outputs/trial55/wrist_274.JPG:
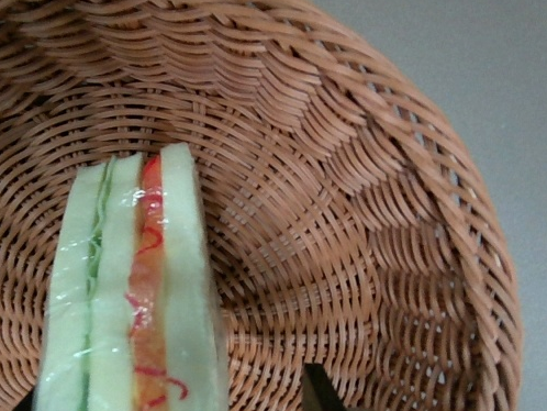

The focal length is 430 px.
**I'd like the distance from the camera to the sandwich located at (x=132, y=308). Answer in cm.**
12.1 cm.

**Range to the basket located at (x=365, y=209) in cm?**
17.7 cm.

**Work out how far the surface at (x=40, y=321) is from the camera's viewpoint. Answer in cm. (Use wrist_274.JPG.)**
19.1 cm.

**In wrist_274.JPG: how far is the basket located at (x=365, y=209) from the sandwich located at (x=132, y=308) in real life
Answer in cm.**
10.0 cm.

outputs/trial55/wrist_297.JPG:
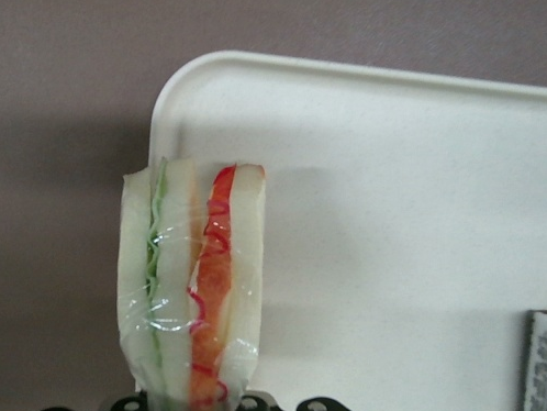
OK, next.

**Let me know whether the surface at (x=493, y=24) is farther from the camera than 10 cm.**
Yes.

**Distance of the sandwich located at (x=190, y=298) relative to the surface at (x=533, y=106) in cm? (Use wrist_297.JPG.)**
17.1 cm.

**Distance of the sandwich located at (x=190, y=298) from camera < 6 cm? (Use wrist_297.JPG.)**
No.

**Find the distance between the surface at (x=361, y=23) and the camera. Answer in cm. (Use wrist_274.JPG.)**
18.3 cm.

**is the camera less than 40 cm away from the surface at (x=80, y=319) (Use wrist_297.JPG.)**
Yes.

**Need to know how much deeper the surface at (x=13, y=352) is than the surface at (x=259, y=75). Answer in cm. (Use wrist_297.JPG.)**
3.2 cm.

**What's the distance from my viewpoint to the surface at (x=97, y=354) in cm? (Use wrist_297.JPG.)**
22.0 cm.

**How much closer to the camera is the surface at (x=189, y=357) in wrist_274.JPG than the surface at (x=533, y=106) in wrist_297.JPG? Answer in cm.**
7.2 cm.

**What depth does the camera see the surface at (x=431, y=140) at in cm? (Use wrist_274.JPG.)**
13.7 cm.

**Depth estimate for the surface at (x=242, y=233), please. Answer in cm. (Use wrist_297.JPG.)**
12.8 cm.

